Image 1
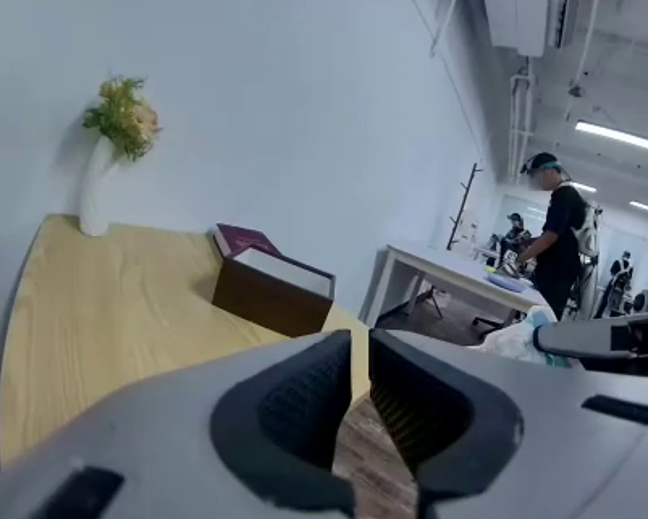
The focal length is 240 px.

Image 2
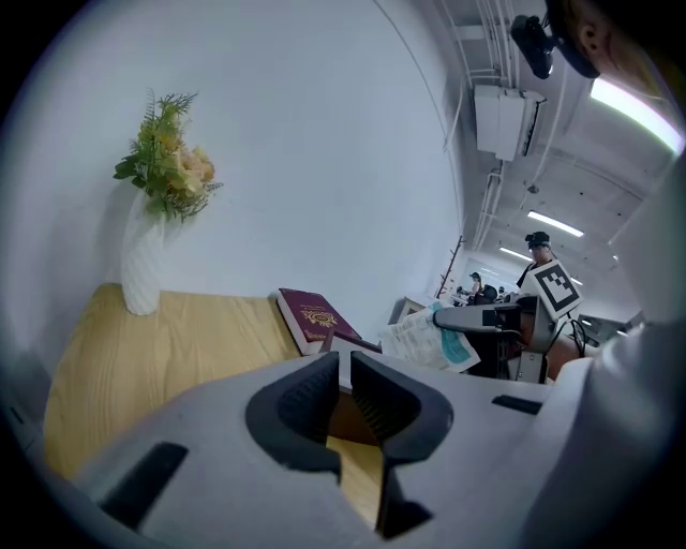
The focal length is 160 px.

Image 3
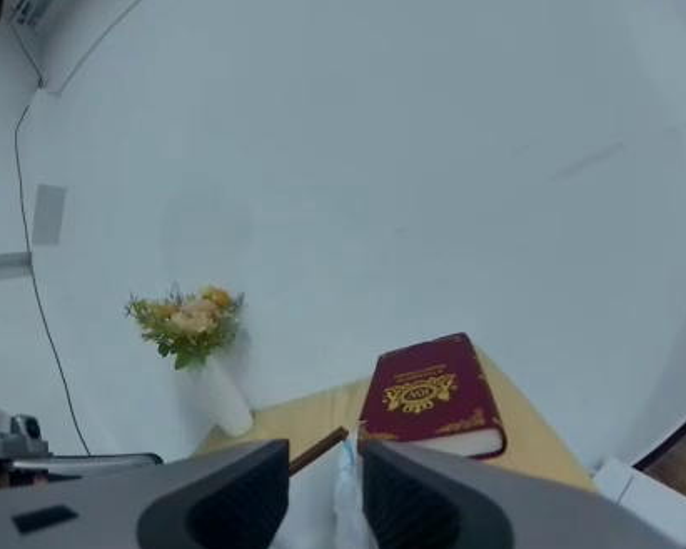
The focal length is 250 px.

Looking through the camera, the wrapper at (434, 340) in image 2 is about 190 mm away.
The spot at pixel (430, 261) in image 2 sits 1562 mm from the camera.
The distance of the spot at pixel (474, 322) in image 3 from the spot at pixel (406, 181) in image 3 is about 277 mm.
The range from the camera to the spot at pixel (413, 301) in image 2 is 1231 mm.
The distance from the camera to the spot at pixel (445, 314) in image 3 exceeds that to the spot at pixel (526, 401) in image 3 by 182 mm.
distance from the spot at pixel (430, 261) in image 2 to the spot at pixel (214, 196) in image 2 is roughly 1751 mm
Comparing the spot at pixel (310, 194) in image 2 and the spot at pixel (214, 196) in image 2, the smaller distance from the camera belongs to the spot at pixel (214, 196) in image 2.
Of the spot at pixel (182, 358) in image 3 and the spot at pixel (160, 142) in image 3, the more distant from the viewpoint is the spot at pixel (160, 142) in image 3.
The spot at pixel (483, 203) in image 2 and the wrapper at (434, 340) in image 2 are 3623 mm apart.
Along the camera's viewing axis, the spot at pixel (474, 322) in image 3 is 427 mm out.
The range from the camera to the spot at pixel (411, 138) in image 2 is 660 mm.
